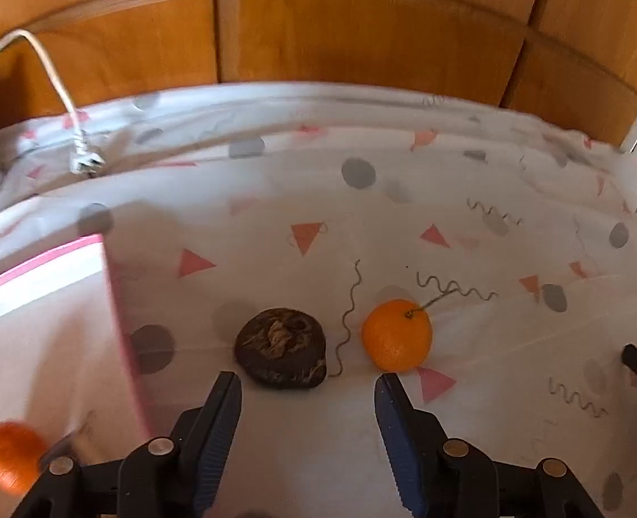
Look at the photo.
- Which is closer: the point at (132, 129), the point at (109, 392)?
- the point at (109, 392)
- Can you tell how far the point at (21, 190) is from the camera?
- 256 millimetres
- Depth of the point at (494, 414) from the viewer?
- 178 millimetres
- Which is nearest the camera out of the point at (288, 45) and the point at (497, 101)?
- the point at (288, 45)
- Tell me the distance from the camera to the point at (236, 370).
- 178 millimetres
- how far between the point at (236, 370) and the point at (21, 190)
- 307 millimetres
